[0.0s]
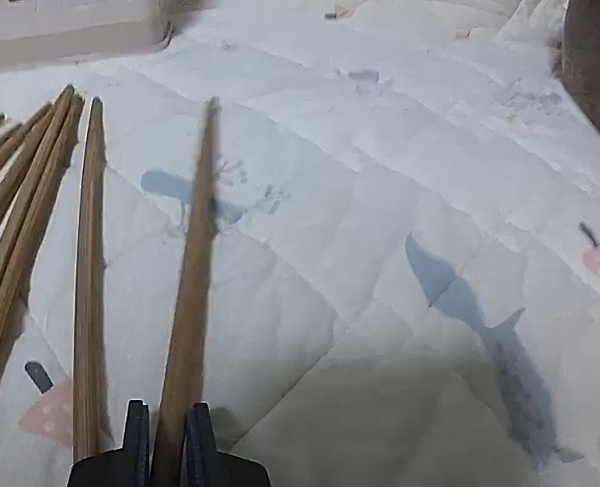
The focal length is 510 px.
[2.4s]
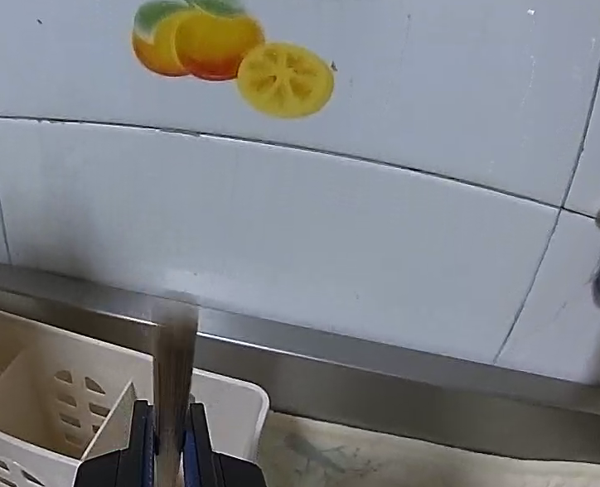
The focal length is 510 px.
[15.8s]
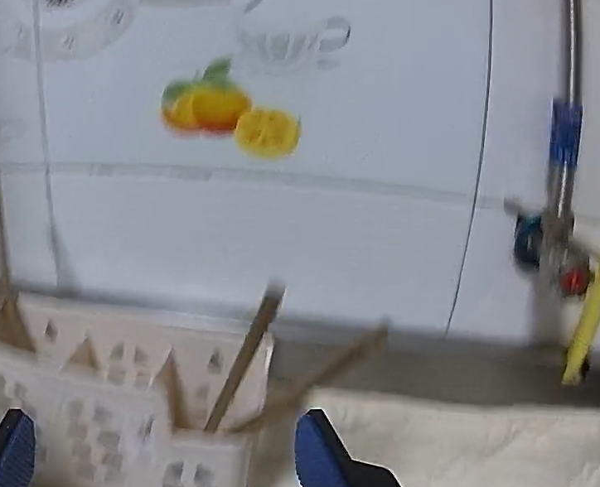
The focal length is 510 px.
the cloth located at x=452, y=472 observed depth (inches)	15.0
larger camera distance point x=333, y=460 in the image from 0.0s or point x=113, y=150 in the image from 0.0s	point x=113, y=150 in the image from 0.0s
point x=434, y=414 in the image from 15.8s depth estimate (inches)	15.2
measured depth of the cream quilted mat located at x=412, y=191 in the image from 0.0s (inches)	8.2
